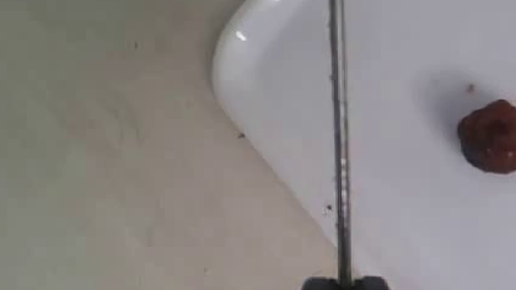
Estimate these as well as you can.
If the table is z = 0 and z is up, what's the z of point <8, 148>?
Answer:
0.0 inches
